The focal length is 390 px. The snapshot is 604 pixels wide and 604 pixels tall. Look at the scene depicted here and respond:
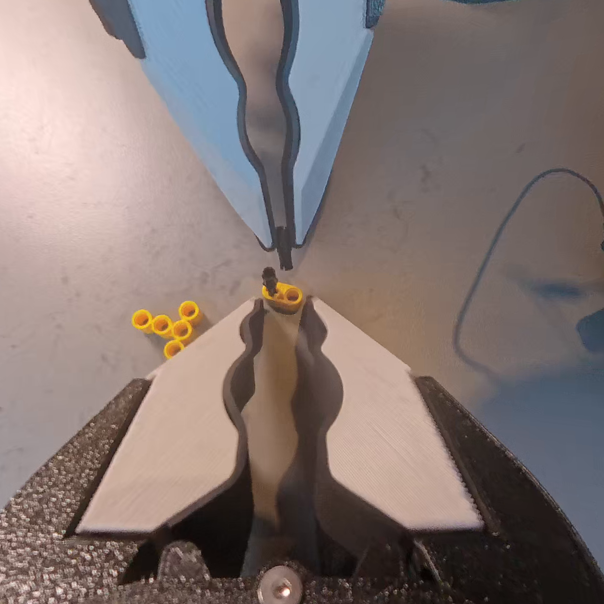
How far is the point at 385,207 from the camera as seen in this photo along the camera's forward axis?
17.1 centimetres

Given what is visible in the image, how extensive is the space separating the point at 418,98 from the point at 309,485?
0.570 ft

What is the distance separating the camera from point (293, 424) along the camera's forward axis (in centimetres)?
14.0

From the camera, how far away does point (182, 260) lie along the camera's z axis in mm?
163

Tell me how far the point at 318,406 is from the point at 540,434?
81 mm

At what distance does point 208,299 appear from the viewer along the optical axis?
157 mm

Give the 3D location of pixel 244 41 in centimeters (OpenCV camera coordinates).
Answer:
(-2.8, -12.3, 20.1)

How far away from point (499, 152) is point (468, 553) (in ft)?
0.559

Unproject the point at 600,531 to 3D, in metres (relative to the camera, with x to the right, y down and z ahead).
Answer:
(0.101, 0.079, 0.128)

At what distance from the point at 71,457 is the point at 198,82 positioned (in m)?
0.099

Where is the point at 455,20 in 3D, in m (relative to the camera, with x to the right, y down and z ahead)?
(0.072, -0.132, 0.204)

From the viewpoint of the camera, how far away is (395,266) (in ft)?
0.531

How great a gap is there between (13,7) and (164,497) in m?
0.260

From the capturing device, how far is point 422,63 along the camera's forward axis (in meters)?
0.196

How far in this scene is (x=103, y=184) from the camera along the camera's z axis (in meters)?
0.175

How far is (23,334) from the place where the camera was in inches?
5.96

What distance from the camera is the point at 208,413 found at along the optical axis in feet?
0.271
